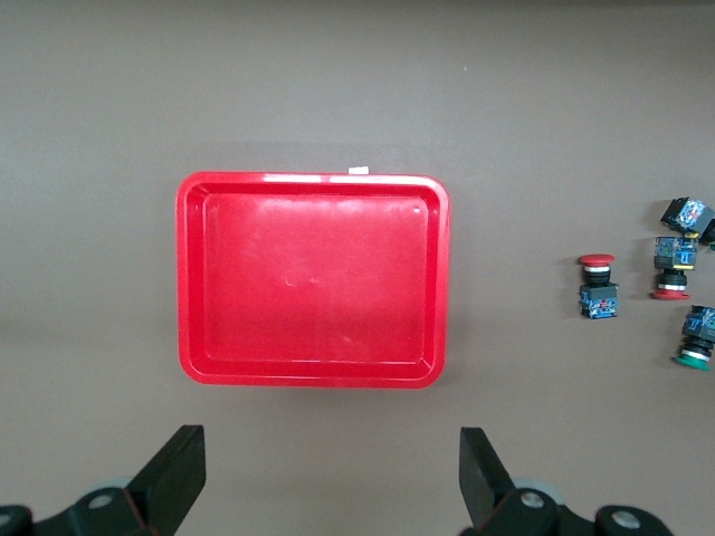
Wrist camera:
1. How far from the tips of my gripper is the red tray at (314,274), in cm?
39.8 cm.
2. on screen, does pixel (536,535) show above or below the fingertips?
Below.
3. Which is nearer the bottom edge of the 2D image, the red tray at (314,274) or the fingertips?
The fingertips.
